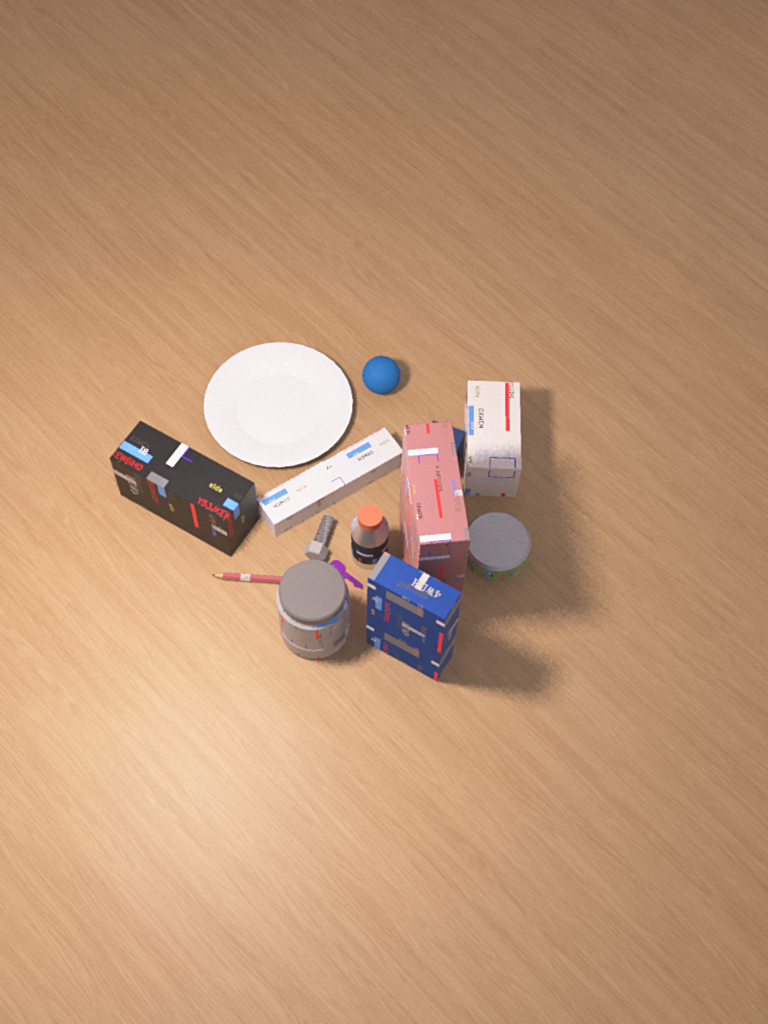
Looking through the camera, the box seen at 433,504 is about 1.5 metres away.
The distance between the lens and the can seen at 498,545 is 1.7 metres.
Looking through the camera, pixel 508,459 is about 1.7 metres away.
